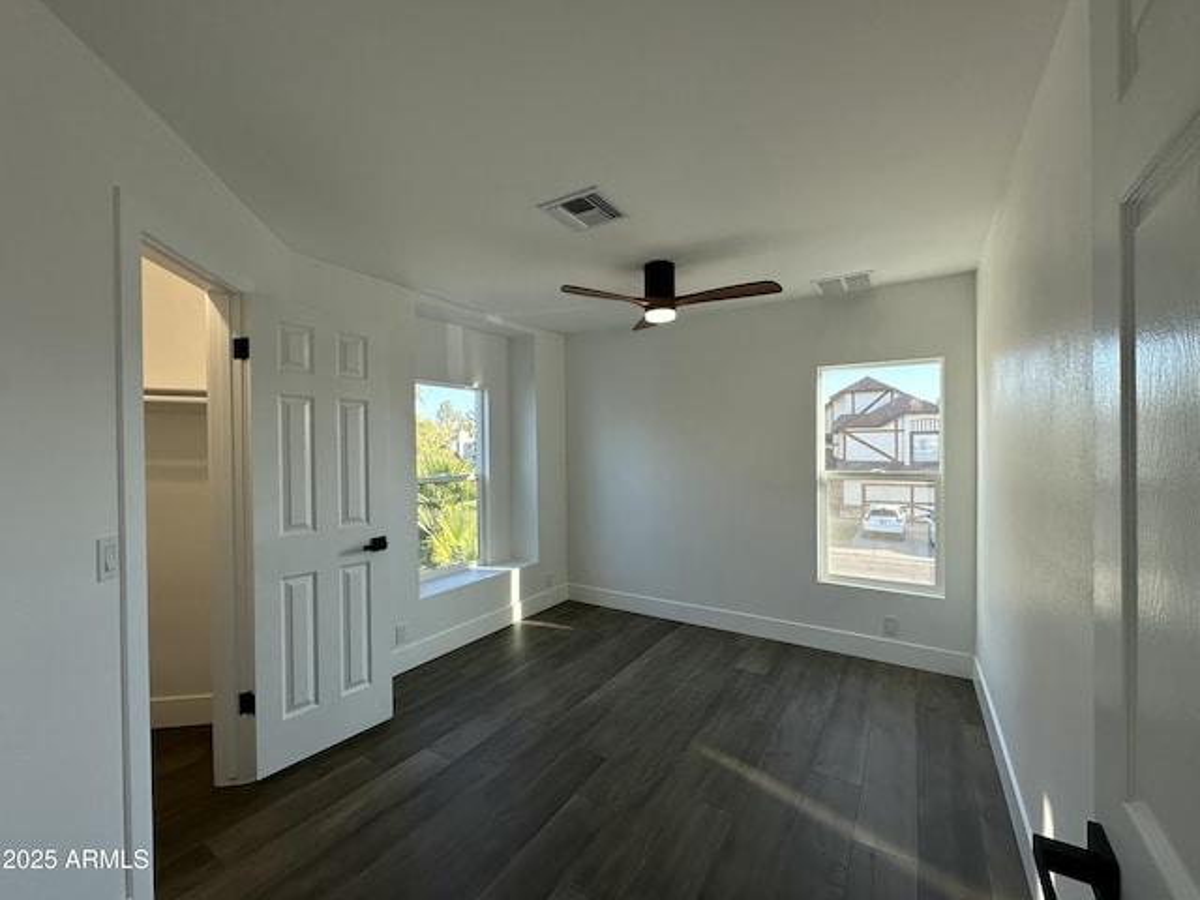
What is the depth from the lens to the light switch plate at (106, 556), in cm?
146.9
